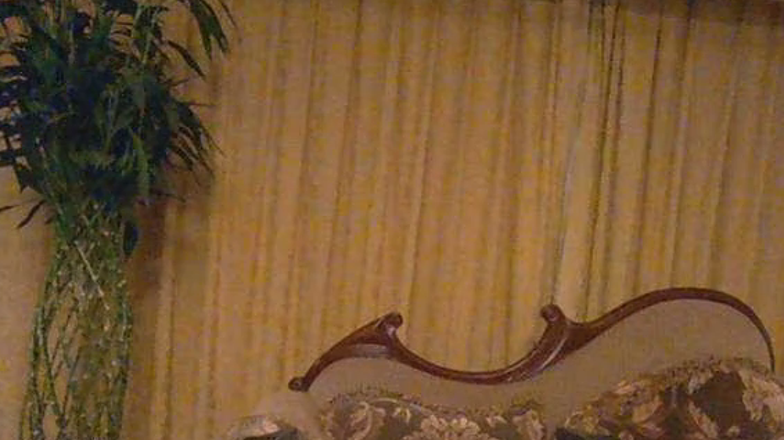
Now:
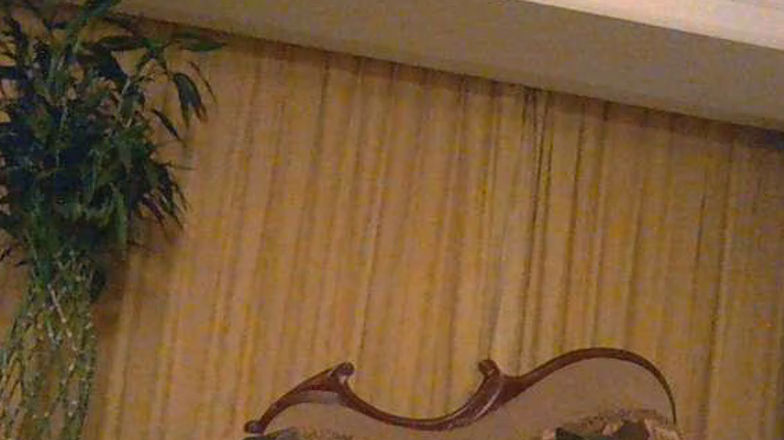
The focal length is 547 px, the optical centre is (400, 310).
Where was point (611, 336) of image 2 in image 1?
[696, 273]
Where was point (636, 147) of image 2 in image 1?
[727, 48]
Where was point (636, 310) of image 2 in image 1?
[724, 243]
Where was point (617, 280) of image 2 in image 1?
[701, 208]
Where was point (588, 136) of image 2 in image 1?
[667, 40]
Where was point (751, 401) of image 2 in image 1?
out of view
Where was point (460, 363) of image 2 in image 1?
[521, 308]
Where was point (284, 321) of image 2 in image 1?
[329, 270]
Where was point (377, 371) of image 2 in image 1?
[431, 319]
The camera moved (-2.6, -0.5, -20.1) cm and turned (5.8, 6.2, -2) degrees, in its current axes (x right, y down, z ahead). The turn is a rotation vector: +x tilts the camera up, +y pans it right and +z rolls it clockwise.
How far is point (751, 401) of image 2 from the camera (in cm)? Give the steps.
Same point in image 1: out of view, so can't triangulate
Estimated depth ~ 282.4 cm
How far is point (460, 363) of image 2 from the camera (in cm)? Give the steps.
Same point in image 1: (521, 308)
Lens distortion: small
Corrected for the turn = (521, 308) rotated by (-5.8, -6.2, 2) degrees = (460, 366)
Shift in y = 366 - 363 = 3 px, too small to triangulate
Estimated depth ~ 264.8 cm
